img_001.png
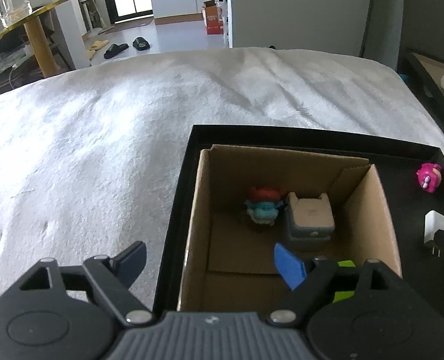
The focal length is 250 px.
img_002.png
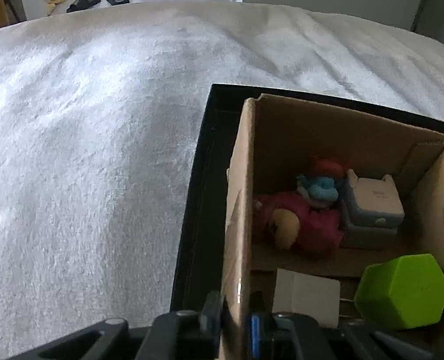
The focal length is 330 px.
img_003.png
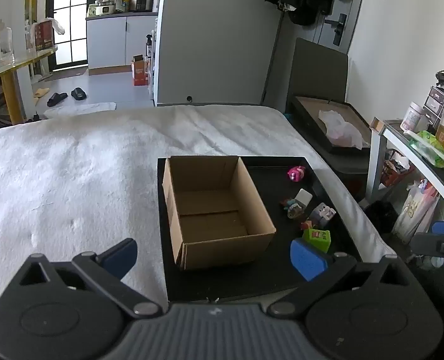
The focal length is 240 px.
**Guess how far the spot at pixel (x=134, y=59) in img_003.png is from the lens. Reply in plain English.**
The spot at pixel (x=134, y=59) in img_003.png appears at a camera distance of 202.6 cm.

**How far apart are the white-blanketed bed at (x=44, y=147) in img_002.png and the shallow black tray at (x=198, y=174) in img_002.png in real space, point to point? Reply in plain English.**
A string stretched from the white-blanketed bed at (x=44, y=147) in img_002.png to the shallow black tray at (x=198, y=174) in img_002.png would measure 17.8 cm.

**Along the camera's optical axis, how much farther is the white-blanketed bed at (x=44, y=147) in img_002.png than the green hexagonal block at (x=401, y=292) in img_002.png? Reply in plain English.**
Compared with the green hexagonal block at (x=401, y=292) in img_002.png, the white-blanketed bed at (x=44, y=147) in img_002.png is farther from the lens by 14.4 cm.

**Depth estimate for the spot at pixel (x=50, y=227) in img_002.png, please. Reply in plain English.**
The spot at pixel (x=50, y=227) in img_002.png has a depth from the camera of 24.5 cm.

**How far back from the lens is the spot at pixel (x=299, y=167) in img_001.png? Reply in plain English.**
The camera is separated from the spot at pixel (x=299, y=167) in img_001.png by 20.6 cm.

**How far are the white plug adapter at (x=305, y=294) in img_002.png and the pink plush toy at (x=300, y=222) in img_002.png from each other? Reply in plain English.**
Measured in 3D, the distance from the white plug adapter at (x=305, y=294) in img_002.png to the pink plush toy at (x=300, y=222) in img_002.png is 4.8 cm.

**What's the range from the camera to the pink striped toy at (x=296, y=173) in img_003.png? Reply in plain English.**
The z-distance from the camera to the pink striped toy at (x=296, y=173) in img_003.png is 59.1 cm.

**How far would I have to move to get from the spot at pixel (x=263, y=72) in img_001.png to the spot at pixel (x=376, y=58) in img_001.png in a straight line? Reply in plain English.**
The spot at pixel (x=263, y=72) in img_001.png and the spot at pixel (x=376, y=58) in img_001.png sit about 128.5 cm from each other.

